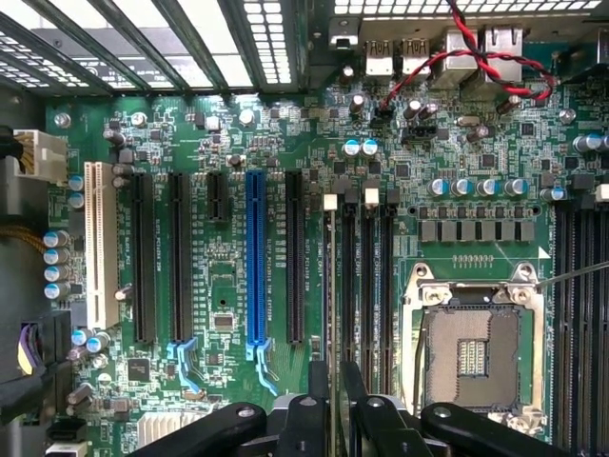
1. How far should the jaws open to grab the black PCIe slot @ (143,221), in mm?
about 11 mm
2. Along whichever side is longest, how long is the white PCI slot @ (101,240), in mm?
about 84 mm
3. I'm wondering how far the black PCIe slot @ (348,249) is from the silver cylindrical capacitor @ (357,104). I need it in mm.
about 75 mm
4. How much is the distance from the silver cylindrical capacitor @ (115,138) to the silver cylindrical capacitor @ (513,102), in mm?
about 204 mm
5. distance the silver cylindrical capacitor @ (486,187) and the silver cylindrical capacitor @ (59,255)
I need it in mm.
about 227 mm
